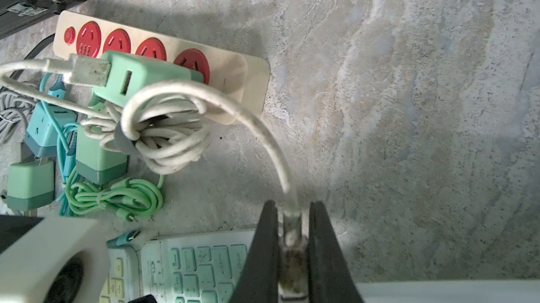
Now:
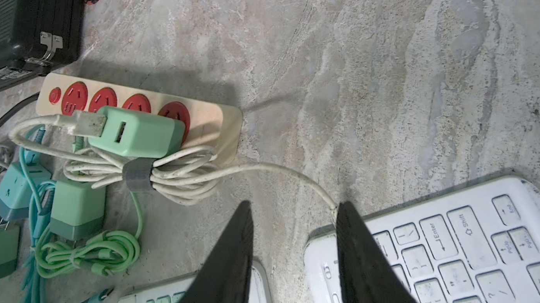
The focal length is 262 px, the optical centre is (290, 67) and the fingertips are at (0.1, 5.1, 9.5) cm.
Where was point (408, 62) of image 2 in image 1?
[497, 11]
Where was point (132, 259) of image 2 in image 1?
[156, 207]
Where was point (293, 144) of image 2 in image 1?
[330, 106]
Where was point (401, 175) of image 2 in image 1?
[470, 156]
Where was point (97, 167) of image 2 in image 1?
[100, 122]
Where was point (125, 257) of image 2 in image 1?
[148, 205]
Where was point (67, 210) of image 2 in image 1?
[89, 154]
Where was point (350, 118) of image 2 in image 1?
[406, 81]
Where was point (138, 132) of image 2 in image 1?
[146, 84]
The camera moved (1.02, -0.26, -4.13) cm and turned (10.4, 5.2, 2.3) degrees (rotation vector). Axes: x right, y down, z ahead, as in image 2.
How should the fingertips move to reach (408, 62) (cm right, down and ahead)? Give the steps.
Same point in image 1: (497, 11)
Lens distortion: small
Without the rotation = (497, 11) rotated by (-10.4, -5.2, -2.3) degrees = (455, 54)
Disparity in x = 455 - 408 = 47 px
Pixels from centre = 455 - 290 = 165 px
Depth = (focal length * move right - pixels from centre * move ahead) / disparity = (262 * 1.02 - 165 * (-4.13)) / 47 = (267.24 - (-681.45)) / 47 = 948.69 / 47 = 20.2 cm
Right of the camera = (x - centre x) * depth / focal length = (408 - 290) * 20.2 / 262 = 9.1 cm
Down from the camera = (y - centre y) * depth / focal length = (62 - 67) * 20.2 / 262 = -0.4 cm
From the fingertips = (right, down, depth) - fingertips = (9.1, -0.4, 20.2) - (0.1, 5.1, 9.5) = (9.0, -5.5, 10.7) cm
Is that point where the fingertips would close? no
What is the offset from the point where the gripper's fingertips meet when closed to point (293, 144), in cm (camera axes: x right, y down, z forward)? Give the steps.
Same point in image 1: (330, 106)
Lens distortion: small
Without the rotation = (330, 106) rotated by (-10.4, -5.2, -2.3) degrees = (310, 155)
Disparity in x = 310 - 293 = 17 px
Pixels from centre = 310 - 290 = 20 px
Depth = (focal length * move right - pixels from centre * move ahead) / disparity = (262 * 1.02 - 20 * (-4.13)) / 17 = (267.24 - (-82.6)) / 17 = 349.84 / 17 = 20.6 cm
Right of the camera ~ 0.2 cm
Down from the camera ~ 5.6 cm
From the fingertips = (right, down, depth) - fingertips = (0.2, 5.6, 20.6) - (0.1, 5.1, 9.5) = (0.1, 0.5, 11.1) cm
Is that point where the fingertips would close? no
